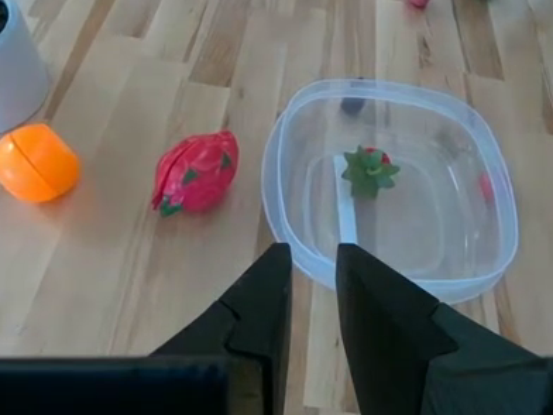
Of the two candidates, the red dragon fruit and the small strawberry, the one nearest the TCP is the red dragon fruit.
